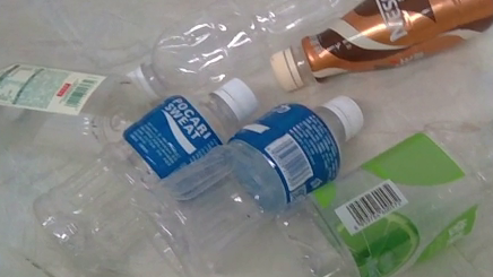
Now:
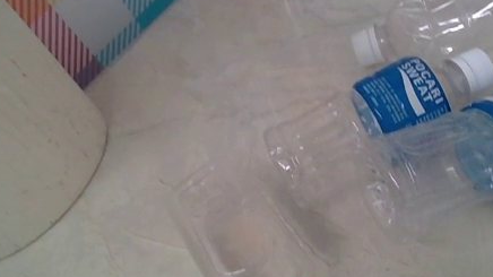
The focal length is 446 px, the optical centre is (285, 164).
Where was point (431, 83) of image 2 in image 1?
[195, 120]
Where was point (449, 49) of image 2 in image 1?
[221, 76]
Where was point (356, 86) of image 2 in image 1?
[125, 135]
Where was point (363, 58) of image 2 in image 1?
[136, 99]
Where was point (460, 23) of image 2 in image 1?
[220, 53]
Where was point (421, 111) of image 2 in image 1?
[191, 149]
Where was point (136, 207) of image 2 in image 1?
out of view
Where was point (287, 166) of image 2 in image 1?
[63, 235]
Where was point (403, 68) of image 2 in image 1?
[166, 110]
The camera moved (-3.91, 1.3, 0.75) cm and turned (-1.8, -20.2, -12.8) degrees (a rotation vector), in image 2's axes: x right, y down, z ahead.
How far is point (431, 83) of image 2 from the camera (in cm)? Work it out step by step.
Match in image 1: (195, 120)
Lens distortion: small
With the camera's turn undone = (195, 120) rotated by (1.8, 20.2, 12.8) degrees = (366, 105)
Parallax in x = 366 − 431 = -65 px
Pixels from centre = 366 − 285 = 81 px
Depth = (focal length × move right − pixels from centre × move ahead) / parallax = (446 × (-3.91) − 81 × 0.75) / (-65) = (-1743.86 − 60.75) / (-65) = -1804.61 / (-65) = 27.8 cm
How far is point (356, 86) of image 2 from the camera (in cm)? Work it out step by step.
Match in image 1: (125, 135)
Lens distortion: small
With the camera's turn undone = (125, 135) rotated by (1.8, 20.2, 12.8) degrees = (298, 107)
Parallax in x = 298 − 356 = -58 px
Pixels from centre = 298 − 285 = 13 px
Depth = (focal length × move right − pixels from centre × move ahead) / parallax = (446 × (-3.91) − 13 × 0.75) / (-58) = (-1743.86 − 9.75) / (-58) = -1753.61 / (-58) = 30.2 cm
